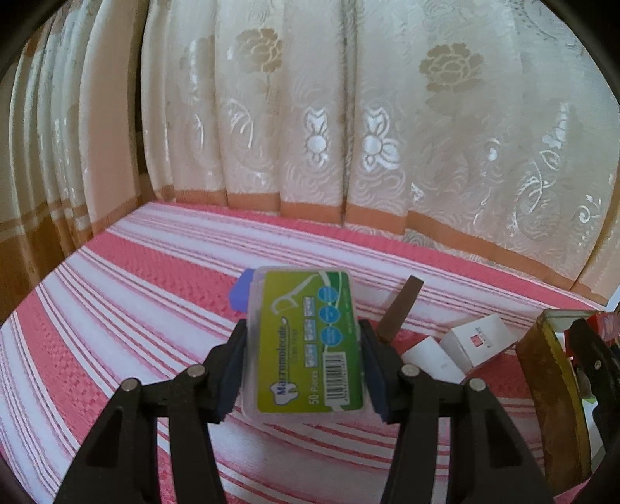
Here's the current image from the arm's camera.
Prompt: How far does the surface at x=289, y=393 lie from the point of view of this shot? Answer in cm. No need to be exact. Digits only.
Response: 8

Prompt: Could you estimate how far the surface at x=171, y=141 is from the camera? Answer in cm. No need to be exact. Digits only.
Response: 32

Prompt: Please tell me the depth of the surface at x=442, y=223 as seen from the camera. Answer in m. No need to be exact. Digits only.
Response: 0.30

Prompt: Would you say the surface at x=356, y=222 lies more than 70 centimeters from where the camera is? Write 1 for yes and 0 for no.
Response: 0

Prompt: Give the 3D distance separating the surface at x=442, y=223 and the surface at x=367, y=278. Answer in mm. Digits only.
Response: 160

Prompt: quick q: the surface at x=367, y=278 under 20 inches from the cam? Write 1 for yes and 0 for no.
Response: 1

